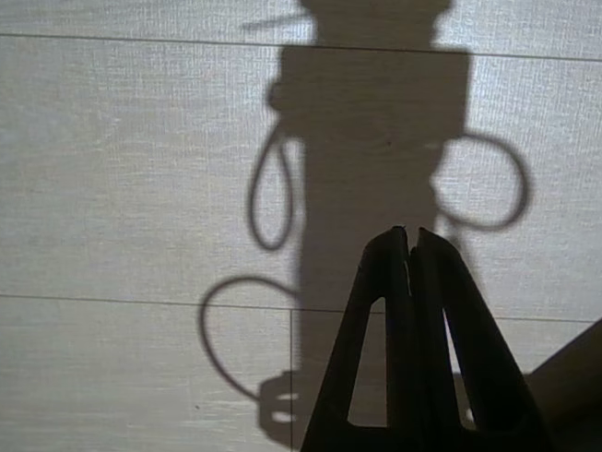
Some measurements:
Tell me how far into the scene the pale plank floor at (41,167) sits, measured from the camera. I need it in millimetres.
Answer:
Somewhere near 464 mm.
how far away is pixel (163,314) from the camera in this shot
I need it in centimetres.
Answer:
Close to 49.3 cm.
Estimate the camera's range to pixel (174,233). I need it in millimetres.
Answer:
It's 469 mm away.
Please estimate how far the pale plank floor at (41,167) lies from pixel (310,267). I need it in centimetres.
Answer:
Straight line: 21.0 cm.
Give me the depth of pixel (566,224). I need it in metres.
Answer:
Its depth is about 0.435 m.
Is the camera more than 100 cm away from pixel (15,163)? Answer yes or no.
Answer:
No.
